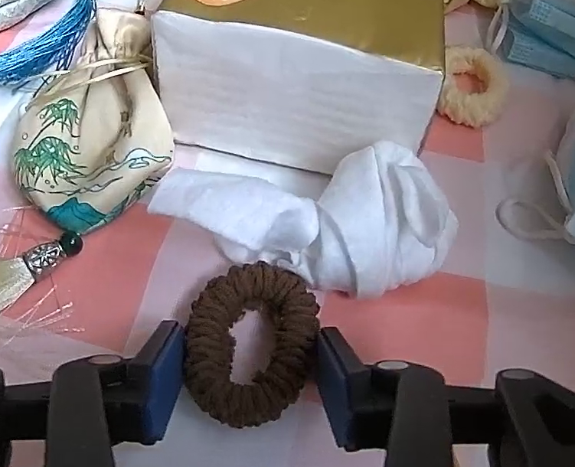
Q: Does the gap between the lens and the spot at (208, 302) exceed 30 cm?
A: No.
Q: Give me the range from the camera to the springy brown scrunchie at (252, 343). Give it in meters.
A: 0.17 m.
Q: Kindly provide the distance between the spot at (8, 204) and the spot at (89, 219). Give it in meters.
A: 0.04 m.
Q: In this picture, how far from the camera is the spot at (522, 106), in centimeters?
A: 25 cm.
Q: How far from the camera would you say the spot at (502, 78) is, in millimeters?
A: 250 mm.
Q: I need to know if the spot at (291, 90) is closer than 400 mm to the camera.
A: Yes.
